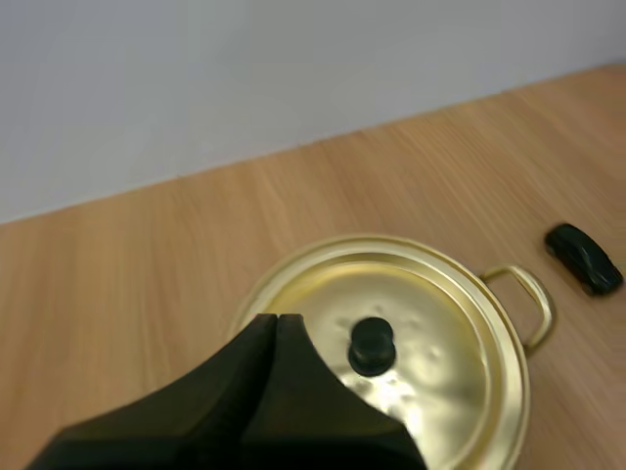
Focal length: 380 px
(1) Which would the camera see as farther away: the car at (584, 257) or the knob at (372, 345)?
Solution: I think the car.
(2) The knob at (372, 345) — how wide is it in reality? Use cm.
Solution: The knob at (372, 345): about 2.6 centimeters.
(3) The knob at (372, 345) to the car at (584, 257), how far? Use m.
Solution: It's about 0.218 meters.
